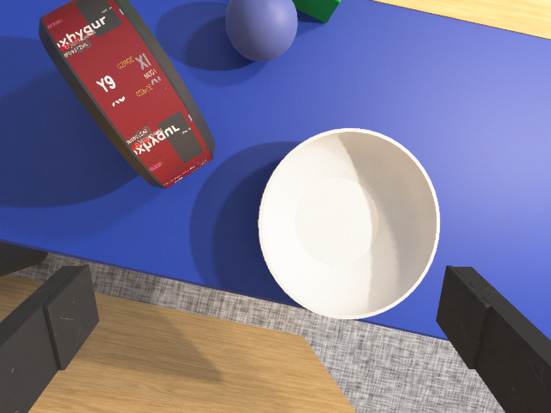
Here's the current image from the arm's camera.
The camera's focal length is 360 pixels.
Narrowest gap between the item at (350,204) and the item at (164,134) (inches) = 1.2 inches
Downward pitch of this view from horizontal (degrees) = 80°
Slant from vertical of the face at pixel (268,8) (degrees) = 83°
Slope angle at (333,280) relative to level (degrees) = 26°
